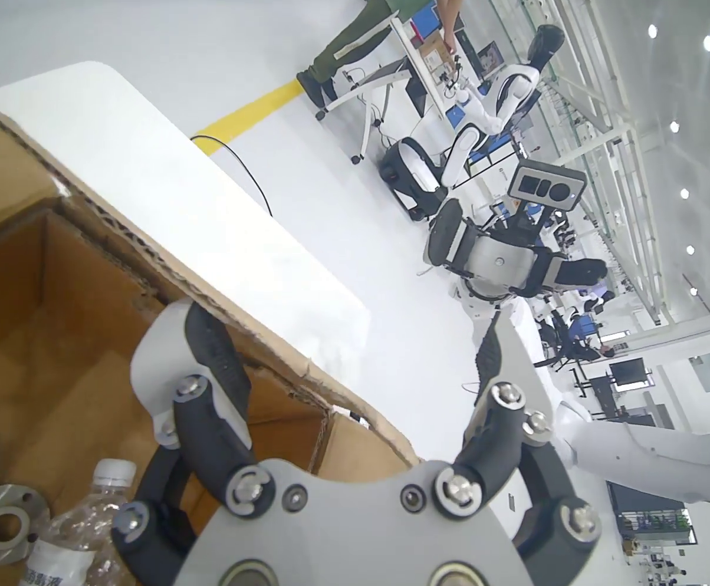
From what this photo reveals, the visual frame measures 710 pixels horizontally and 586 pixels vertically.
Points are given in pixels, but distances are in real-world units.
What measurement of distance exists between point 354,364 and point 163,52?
5.485ft

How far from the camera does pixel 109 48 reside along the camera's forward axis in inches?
40.21

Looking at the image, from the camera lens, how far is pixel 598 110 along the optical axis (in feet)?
14.749

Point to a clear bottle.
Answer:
(75,552)

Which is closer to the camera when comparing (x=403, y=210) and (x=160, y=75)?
(x=160, y=75)

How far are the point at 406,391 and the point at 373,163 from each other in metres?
1.866

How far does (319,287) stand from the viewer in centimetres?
52.9

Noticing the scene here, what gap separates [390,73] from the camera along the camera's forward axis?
188.9 cm

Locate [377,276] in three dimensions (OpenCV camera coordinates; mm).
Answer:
(156, -114, 1919)

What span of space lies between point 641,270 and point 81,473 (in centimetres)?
695.9

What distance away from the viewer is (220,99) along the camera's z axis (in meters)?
1.396

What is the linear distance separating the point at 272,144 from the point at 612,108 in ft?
19.425

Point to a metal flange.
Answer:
(26, 517)

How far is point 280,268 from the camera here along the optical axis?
467mm

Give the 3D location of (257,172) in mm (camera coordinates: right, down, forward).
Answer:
(-499, -619, 1436)

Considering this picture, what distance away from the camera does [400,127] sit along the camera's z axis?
10.360 ft

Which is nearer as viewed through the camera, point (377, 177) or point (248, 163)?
point (248, 163)

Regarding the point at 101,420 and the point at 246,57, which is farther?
the point at 246,57

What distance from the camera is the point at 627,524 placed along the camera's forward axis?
3.793 metres
